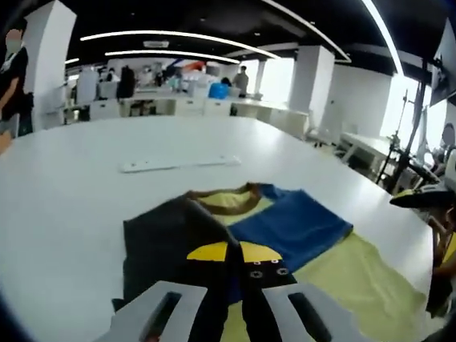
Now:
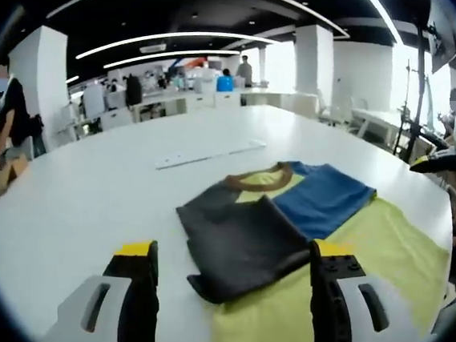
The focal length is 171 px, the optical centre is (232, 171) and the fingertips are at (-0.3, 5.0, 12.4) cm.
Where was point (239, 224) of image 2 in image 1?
[183, 251]
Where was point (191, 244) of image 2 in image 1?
[126, 264]
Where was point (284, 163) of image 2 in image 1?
[254, 185]
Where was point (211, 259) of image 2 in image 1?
[140, 285]
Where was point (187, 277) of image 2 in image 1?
[112, 300]
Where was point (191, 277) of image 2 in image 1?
[116, 301]
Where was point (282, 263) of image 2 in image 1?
[223, 300]
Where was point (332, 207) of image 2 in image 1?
[298, 240]
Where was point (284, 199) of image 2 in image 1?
[243, 226]
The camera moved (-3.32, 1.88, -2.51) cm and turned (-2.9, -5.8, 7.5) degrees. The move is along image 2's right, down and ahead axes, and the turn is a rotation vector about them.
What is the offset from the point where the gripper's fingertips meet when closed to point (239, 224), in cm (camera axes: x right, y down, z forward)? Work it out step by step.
In image 1: (183, 251)
Lens distortion: too large to triangulate
Estimated depth ≈ 21.9 cm
Right of the camera ≈ 0.9 cm
Down from the camera ≈ 7.1 cm
Offset = (right, down, depth) - fingertips = (0.9, 7.1, 21.9) - (-0.3, 5.0, 12.4) = (1.2, 2.1, 9.5) cm
Between the fingers? no
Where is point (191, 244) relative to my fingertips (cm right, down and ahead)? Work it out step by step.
In image 1: (126, 264)
Lens distortion: too large to triangulate
Estimated depth ≈ 19.0 cm
Right of the camera ≈ -5.1 cm
Down from the camera ≈ 8.9 cm
Offset = (right, down, depth) - fingertips = (-5.1, 8.9, 19.0) - (-0.3, 5.0, 12.4) = (-4.8, 3.9, 6.6) cm
Between the fingers? no
